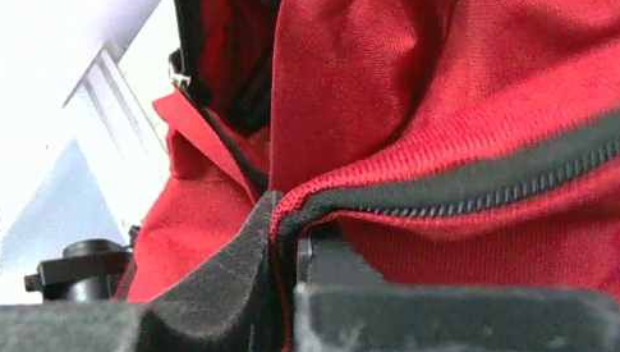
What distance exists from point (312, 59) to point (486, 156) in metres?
0.088

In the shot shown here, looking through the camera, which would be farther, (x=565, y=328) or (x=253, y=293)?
(x=253, y=293)

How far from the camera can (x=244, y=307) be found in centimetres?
7.6

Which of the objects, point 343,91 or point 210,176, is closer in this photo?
point 343,91

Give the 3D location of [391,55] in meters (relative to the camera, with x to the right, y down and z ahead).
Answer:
(0.026, -0.038, 0.175)

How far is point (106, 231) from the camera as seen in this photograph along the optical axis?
1.813ft

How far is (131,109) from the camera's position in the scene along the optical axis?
553mm

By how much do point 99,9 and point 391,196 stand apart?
520mm

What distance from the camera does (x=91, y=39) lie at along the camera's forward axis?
568 millimetres

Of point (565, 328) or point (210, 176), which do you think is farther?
point (210, 176)

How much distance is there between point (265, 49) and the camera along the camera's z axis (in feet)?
0.724

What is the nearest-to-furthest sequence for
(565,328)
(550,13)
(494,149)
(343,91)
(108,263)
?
(565,328) → (494,149) → (550,13) → (343,91) → (108,263)

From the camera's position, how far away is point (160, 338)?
0.038 metres

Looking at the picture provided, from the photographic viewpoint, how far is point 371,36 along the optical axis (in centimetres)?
17.5

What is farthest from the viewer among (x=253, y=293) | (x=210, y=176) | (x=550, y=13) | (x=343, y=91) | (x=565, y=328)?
(x=210, y=176)

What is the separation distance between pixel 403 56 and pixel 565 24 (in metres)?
0.051

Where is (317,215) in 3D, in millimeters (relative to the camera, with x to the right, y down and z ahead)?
(2, 8, 110)

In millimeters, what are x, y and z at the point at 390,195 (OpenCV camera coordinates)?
(15, 3, 104)

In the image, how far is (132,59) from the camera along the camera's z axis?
56.2cm

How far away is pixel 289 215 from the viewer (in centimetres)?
11.2

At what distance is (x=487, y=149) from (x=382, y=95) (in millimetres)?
79

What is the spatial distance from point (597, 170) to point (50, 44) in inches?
22.00

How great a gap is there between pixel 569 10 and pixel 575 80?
0.028 metres
